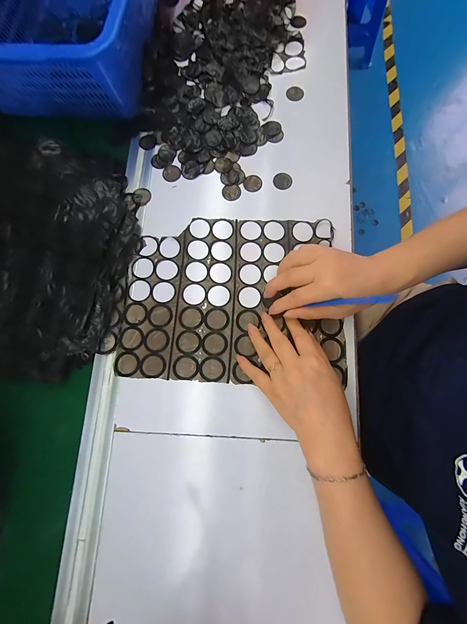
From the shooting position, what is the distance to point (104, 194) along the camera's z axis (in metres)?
0.36

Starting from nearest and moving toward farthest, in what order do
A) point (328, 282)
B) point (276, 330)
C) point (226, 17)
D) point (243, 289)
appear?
point (328, 282) < point (276, 330) < point (243, 289) < point (226, 17)

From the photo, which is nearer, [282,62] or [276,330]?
[276,330]

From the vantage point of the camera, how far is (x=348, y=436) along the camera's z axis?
0.788 ft

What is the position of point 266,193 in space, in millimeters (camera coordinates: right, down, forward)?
(52, -175, 376)

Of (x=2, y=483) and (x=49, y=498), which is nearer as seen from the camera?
(x=2, y=483)

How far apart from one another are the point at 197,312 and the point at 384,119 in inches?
58.62

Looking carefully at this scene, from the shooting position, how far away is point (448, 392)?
194 millimetres

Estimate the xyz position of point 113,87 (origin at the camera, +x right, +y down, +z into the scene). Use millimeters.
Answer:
(-160, -304, 365)

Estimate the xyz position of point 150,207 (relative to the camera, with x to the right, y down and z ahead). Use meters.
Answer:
(-0.119, -0.154, 0.388)

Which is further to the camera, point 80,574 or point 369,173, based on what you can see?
point 369,173

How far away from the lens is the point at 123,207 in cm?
36.0

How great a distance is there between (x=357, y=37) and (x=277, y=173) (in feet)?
4.91

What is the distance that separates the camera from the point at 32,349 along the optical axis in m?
0.33

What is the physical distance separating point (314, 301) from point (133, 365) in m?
0.24

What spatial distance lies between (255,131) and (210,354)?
0.35m

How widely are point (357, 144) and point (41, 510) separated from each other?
1584 mm

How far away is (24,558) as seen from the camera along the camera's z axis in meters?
0.36

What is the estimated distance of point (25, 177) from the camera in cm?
36.2

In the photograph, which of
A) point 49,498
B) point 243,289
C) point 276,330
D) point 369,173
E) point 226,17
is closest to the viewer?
point 276,330

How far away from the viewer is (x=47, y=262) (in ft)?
1.13

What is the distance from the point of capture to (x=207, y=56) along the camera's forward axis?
43.0 centimetres

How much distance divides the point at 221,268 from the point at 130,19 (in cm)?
37.9
